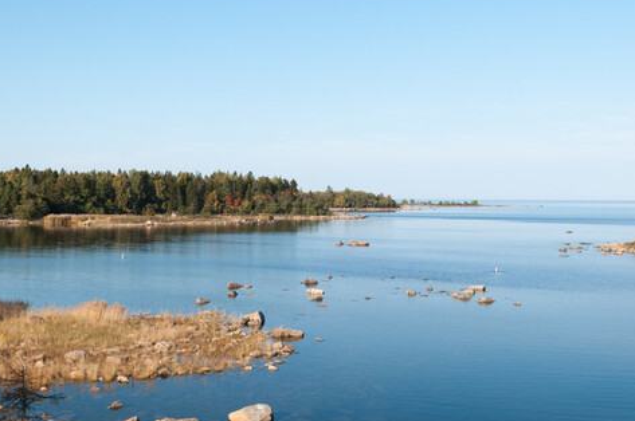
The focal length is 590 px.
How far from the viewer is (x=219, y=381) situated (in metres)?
34.2

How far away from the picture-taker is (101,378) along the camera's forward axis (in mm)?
33572

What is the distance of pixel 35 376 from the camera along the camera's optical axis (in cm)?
3221

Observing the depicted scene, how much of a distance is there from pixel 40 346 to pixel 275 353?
14.8 meters

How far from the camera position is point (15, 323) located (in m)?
42.8

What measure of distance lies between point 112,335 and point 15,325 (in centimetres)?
689

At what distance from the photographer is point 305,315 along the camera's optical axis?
181 feet

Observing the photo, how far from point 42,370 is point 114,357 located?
13.4 ft

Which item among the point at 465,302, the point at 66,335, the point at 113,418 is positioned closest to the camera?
the point at 113,418

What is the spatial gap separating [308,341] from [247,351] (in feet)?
20.5

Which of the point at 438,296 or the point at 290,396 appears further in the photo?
the point at 438,296

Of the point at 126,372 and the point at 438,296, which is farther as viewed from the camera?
the point at 438,296

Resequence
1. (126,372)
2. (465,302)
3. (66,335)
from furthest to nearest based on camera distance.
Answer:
(465,302) > (66,335) > (126,372)

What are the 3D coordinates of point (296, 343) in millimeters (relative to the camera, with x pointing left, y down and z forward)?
(1563, 9884, 43897)

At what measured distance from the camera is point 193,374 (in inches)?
1386

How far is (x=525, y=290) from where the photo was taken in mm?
73316

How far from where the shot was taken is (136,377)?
34.1 meters

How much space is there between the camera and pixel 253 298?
2543 inches

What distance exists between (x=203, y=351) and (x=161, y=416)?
10.8m

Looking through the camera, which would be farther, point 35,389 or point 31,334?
point 31,334

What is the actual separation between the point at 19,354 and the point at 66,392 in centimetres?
609

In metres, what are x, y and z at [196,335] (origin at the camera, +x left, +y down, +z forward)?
(8.77, 9.16, 43.58)

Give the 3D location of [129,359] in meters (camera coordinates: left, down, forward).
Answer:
(11.30, 9.04, 36.26)
